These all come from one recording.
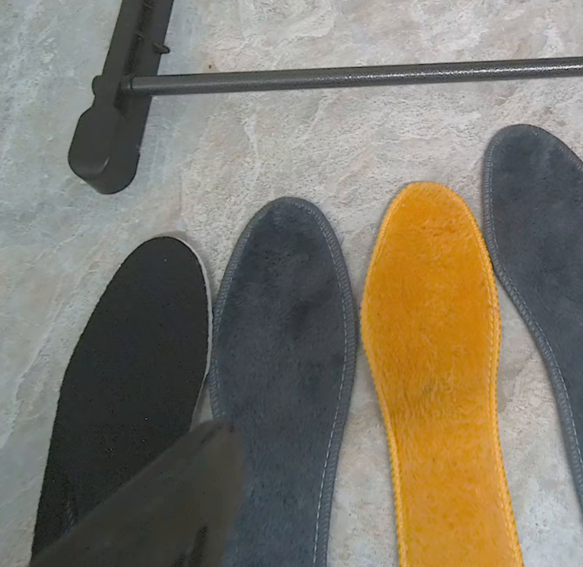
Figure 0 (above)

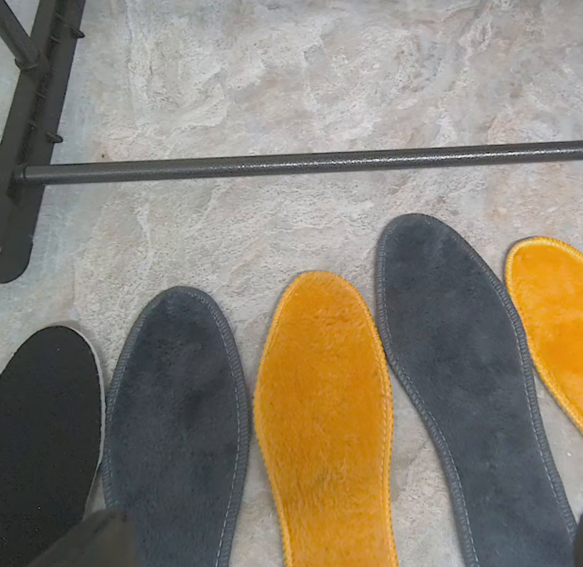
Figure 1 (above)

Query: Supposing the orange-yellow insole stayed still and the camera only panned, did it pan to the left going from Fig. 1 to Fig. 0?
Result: Yes
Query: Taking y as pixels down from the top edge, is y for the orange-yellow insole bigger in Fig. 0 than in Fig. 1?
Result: No
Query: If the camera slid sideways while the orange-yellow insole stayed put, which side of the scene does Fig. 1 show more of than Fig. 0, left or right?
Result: Right
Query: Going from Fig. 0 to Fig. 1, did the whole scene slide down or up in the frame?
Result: Down
